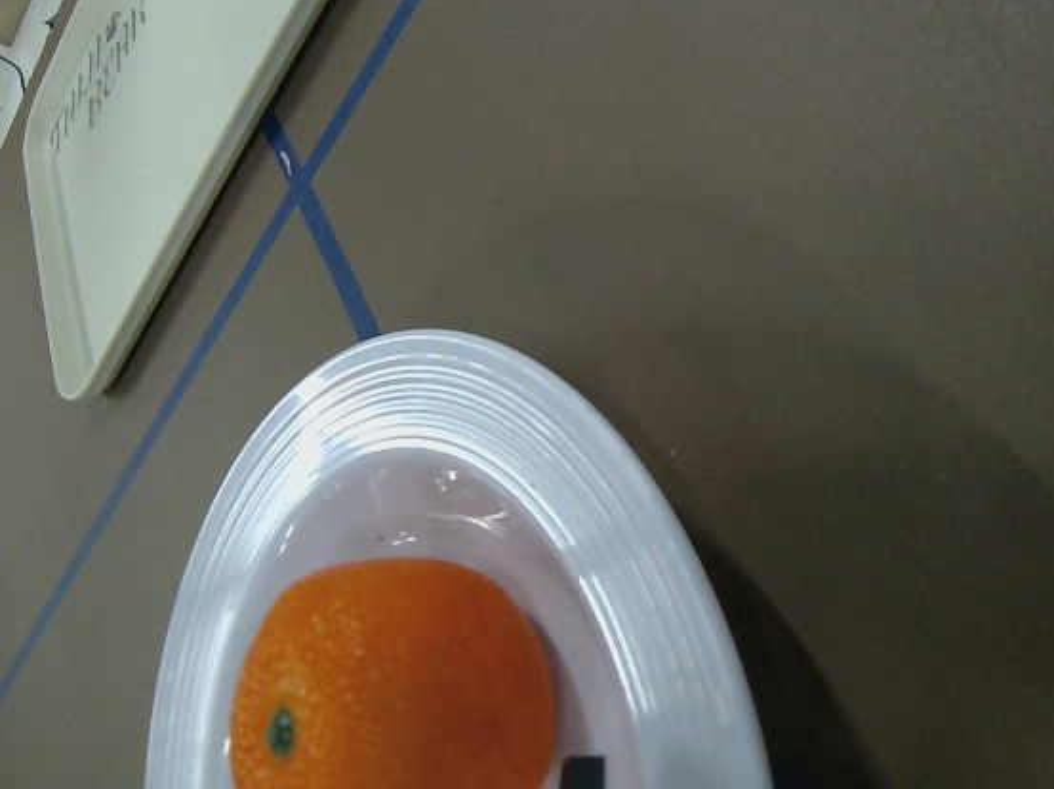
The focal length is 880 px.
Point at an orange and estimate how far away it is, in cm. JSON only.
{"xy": [395, 673], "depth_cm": 17.2}
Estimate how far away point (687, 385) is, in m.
0.20
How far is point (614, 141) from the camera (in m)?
0.23
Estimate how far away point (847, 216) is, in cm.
18.5
